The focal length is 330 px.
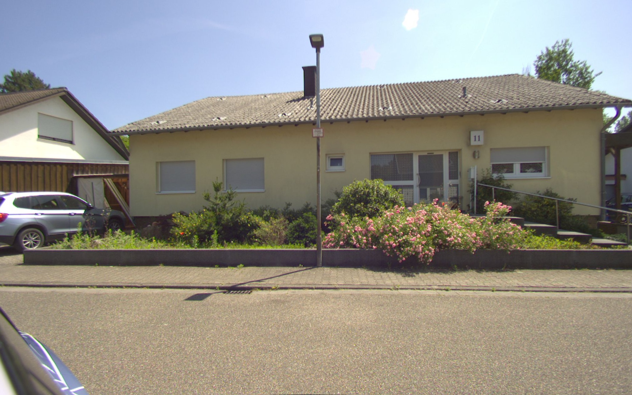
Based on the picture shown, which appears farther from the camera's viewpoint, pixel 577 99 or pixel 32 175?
pixel 32 175

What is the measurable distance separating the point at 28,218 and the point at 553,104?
15.1 m

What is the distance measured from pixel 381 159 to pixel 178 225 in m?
7.07

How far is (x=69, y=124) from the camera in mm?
17483

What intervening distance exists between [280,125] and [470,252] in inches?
279

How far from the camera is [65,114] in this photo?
1718 cm

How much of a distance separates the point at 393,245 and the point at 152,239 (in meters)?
7.57

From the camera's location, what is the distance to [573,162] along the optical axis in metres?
9.95

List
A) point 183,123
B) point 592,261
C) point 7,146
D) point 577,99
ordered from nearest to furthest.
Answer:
1. point 592,261
2. point 577,99
3. point 183,123
4. point 7,146

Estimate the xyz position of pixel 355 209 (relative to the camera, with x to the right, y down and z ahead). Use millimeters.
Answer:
(1126, 325, 8247)

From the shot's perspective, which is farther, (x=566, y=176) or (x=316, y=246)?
(x=566, y=176)

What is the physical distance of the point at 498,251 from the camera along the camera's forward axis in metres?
6.89

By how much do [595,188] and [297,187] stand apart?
9.19 metres

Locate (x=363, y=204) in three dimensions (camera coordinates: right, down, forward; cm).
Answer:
(131, 20, 819)

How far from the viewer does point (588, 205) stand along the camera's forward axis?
9.88 m

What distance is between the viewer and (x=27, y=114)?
1528 cm

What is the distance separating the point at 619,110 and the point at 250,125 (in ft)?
35.4

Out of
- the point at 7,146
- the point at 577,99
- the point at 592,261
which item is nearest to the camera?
the point at 592,261

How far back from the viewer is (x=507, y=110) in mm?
9701

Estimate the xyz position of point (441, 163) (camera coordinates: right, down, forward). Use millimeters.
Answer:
(4444, -1087, 11196)

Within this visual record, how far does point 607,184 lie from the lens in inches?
382

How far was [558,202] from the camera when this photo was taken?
31.2ft

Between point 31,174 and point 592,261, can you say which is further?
point 31,174
